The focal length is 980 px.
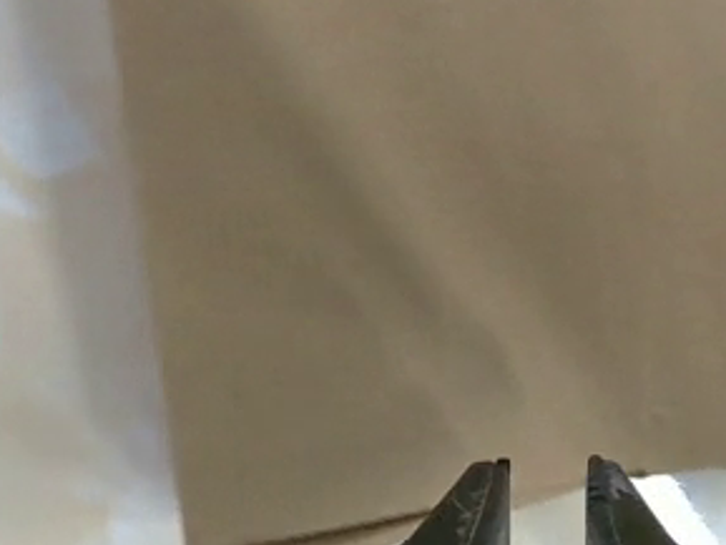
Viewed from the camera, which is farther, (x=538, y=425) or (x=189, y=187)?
(x=538, y=425)

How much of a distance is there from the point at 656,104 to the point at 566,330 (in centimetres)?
4.4

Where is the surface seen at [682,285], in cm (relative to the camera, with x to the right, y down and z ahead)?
(5.9, 0.2, 17.7)

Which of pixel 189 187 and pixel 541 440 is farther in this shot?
pixel 541 440

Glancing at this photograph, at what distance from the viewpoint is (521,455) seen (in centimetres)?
17.5

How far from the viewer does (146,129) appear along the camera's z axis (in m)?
0.151

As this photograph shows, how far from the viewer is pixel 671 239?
0.176 metres

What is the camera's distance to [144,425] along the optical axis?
17.9 cm

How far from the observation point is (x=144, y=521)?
0.182 meters

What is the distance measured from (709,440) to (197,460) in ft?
0.322

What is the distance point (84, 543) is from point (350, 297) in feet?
0.221

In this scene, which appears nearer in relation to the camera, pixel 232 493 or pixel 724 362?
pixel 232 493

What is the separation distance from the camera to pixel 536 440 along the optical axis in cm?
17.5

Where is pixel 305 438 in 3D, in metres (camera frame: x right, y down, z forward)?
(-0.009, 0.027, 0.162)

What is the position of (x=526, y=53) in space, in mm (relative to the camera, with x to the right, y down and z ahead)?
(27, -36, 163)

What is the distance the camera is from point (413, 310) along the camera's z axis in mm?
161

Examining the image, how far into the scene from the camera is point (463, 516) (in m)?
0.115

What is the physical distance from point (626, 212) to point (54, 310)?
98 mm

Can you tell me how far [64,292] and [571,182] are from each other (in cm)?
8.6

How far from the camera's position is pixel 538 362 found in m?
0.171

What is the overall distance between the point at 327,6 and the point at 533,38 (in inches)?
1.39
